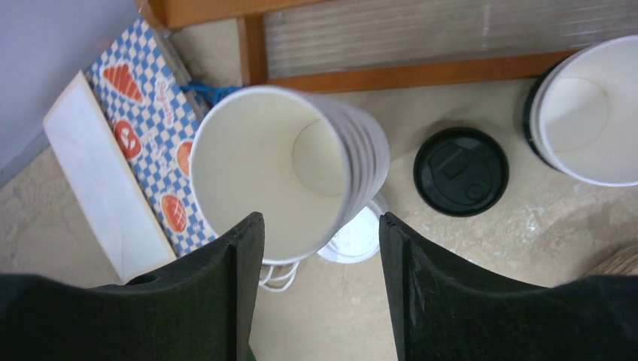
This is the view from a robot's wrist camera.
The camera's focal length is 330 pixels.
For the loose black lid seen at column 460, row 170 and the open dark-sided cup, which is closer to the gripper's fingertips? the loose black lid
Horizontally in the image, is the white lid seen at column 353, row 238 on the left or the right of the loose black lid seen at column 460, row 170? left
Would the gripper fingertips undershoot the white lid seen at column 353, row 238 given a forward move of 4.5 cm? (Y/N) Y
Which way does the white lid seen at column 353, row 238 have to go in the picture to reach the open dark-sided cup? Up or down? up
